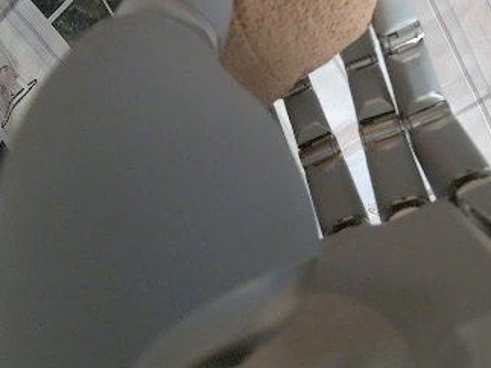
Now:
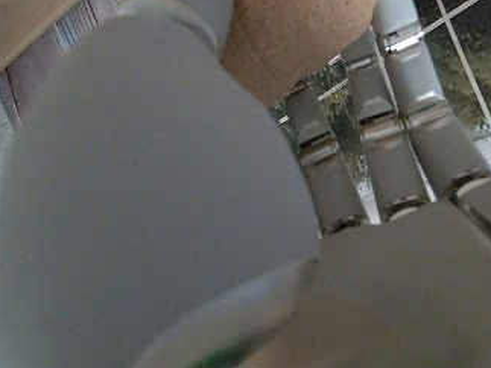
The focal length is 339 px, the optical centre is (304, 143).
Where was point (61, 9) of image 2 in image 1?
out of view
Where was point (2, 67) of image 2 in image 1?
out of view
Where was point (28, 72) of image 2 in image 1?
out of view
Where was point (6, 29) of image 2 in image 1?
out of view
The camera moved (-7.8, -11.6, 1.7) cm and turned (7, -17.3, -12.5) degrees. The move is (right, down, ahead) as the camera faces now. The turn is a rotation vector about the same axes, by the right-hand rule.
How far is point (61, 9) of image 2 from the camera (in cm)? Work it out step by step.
Match in image 1: out of view, so can't triangulate
Depth by eye ~ 57.6 cm
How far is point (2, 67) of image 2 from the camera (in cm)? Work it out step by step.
Match in image 1: out of view, so can't triangulate
Depth by eye ~ 66.6 cm
